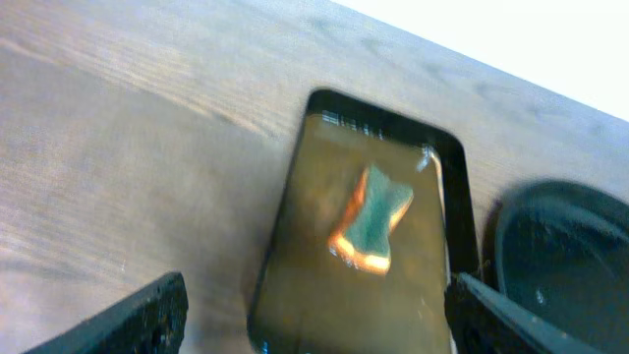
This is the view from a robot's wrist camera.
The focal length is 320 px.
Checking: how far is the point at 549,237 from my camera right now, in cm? 37.4 centimetres
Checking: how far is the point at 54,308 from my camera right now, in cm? 20.7 centimetres
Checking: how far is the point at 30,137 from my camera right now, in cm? 26.4 centimetres
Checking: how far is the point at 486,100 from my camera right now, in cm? 50.6 centimetres
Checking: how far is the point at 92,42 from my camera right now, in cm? 33.8 centimetres
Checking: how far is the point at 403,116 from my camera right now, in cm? 35.9 centimetres
